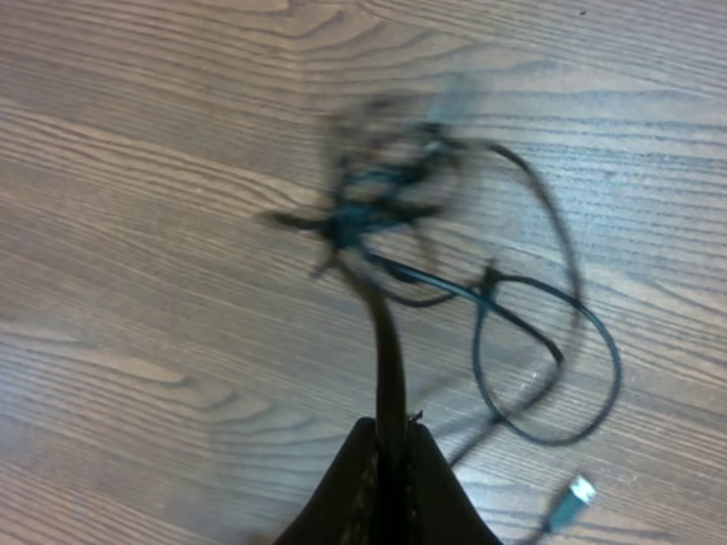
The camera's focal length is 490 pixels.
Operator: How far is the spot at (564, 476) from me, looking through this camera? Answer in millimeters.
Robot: 331
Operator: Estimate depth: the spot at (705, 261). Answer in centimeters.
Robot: 30.1
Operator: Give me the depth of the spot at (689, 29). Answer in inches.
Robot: 11.5
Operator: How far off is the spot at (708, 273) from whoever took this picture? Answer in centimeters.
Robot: 30.1
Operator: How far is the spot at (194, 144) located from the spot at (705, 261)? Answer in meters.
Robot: 0.359
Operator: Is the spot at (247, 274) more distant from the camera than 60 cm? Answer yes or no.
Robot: no
